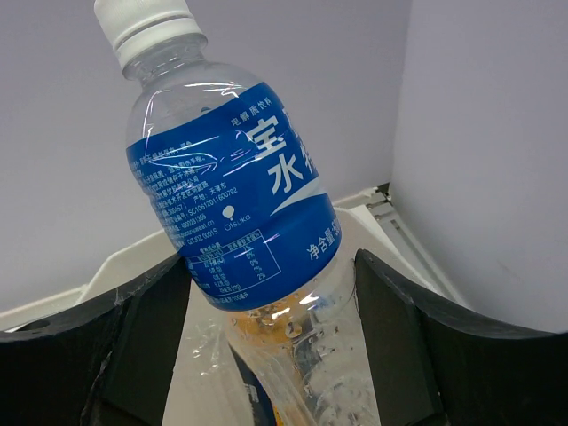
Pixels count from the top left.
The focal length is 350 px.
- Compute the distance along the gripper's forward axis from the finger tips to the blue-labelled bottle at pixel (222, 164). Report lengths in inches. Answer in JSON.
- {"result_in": 0.3}
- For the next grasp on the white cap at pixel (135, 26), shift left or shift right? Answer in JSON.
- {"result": "left"}
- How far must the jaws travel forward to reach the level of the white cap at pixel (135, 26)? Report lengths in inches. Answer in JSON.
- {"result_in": 1.7}
